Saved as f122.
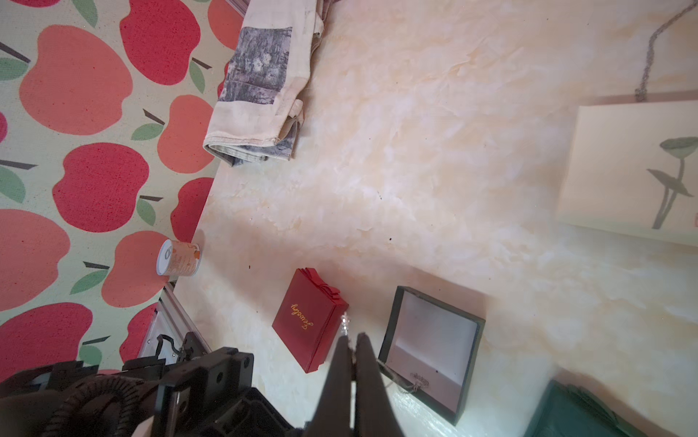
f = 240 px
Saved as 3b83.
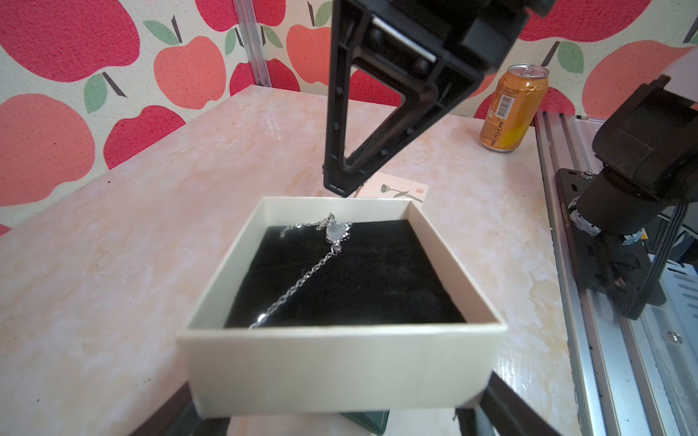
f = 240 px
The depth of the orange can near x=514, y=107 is 37.0 cm.
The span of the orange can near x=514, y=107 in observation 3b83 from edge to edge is 6.7 cm.
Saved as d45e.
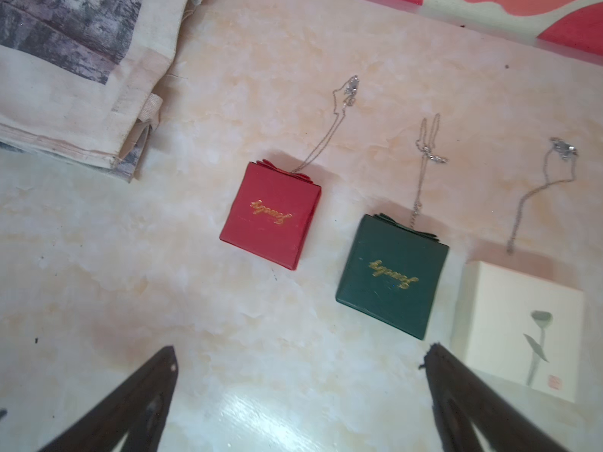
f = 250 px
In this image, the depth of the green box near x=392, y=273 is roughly 24.4 cm.
